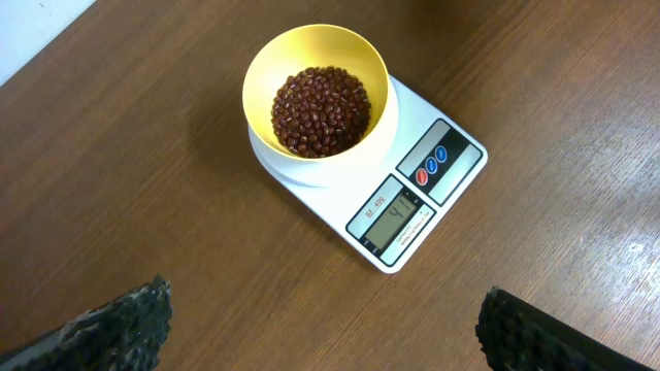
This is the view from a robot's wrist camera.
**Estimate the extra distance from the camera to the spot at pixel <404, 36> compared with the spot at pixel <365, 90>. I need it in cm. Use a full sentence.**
In this image, the spot at pixel <404, 36> is behind the spot at pixel <365, 90> by roughly 6.4 cm.

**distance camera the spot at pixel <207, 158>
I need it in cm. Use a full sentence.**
Looking through the camera, the spot at pixel <207, 158> is about 35.6 cm away.

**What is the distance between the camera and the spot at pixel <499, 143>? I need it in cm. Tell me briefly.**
The depth of the spot at pixel <499, 143> is 33.4 cm.

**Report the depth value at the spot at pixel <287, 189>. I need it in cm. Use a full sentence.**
Relative to the camera, the spot at pixel <287, 189> sits at a depth of 34.1 cm.

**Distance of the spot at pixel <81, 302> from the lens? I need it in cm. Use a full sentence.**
The distance from the camera to the spot at pixel <81, 302> is 33.1 cm.

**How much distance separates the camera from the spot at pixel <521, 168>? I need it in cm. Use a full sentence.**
Looking through the camera, the spot at pixel <521, 168> is about 32.7 cm away.

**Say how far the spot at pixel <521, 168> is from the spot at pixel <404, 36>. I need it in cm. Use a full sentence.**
The direct distance between the spot at pixel <521, 168> and the spot at pixel <404, 36> works out to 18.7 cm.

